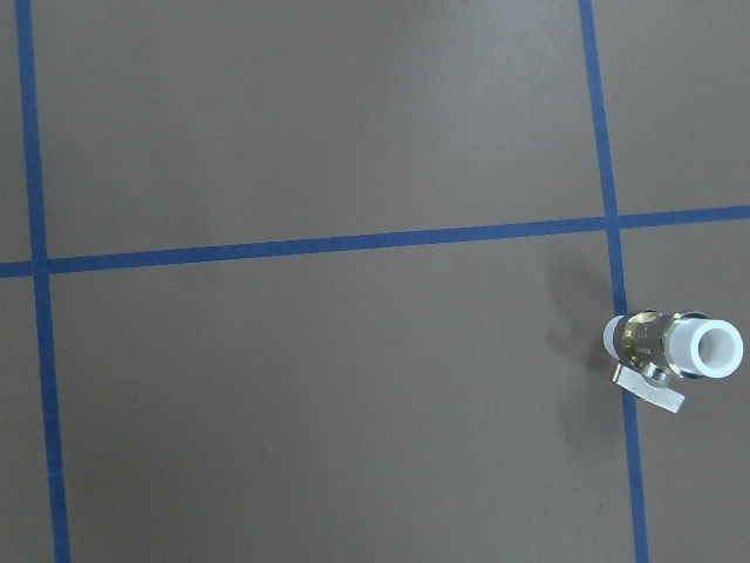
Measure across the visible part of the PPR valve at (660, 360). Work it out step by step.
Real size ~ 8.2 cm
Endpoints: (615, 359), (738, 364)
Apparent size = sqrt((738 - 615)**2 + (364 - 359)**2) = 123 px
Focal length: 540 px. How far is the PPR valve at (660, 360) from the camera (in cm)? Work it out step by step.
Distance = focal length * real size / apparent size = 540 * 8.2 / 123 = 36.0 cm
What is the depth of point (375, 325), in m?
0.38
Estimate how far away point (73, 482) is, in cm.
36.0
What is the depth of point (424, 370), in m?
0.38
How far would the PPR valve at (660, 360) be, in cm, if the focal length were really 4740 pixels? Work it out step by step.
Distance = focal length * real size / apparent size = 4740 * 8.2 / 123 = 316.0 cm
